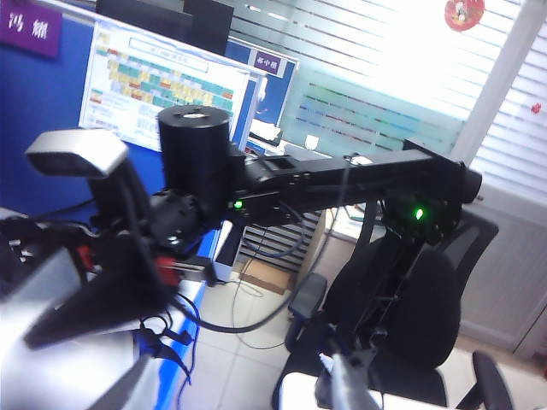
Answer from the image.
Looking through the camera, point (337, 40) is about 1.831 m away.
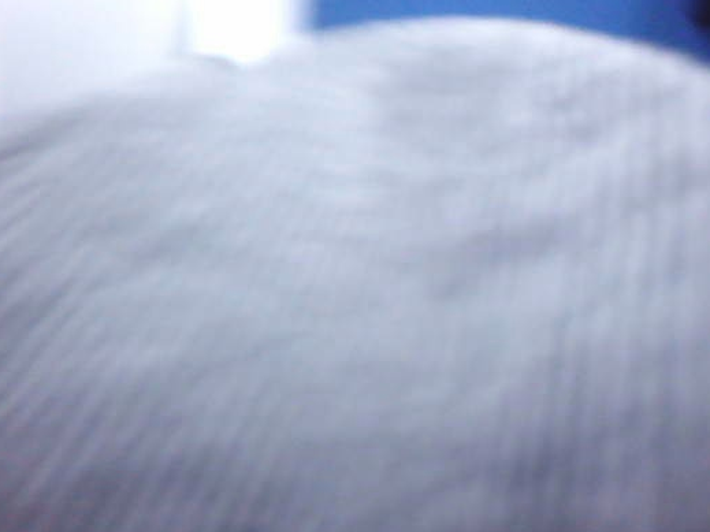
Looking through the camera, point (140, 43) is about 0.207 m away.
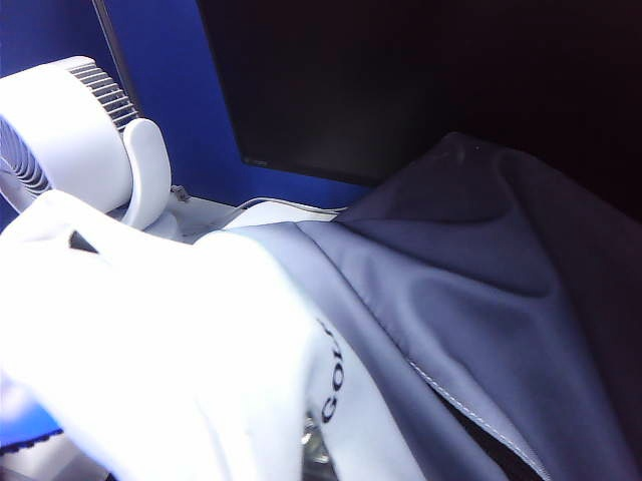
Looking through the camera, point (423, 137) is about 0.390 m away.
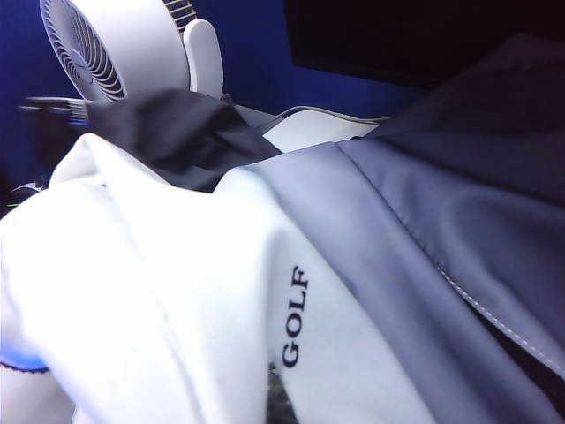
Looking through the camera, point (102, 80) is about 0.571 m away.
